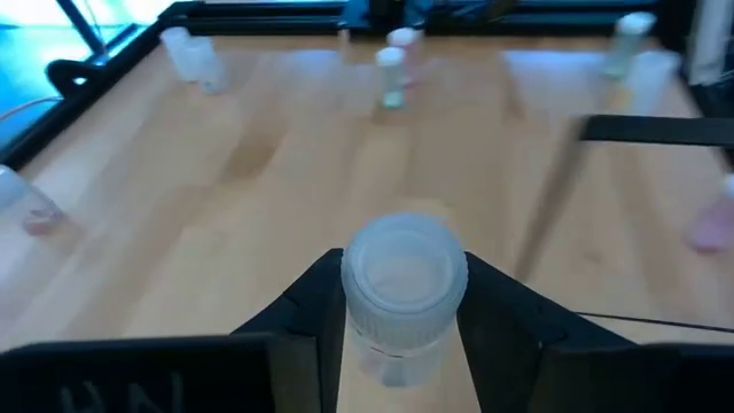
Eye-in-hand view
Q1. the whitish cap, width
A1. 30 mm

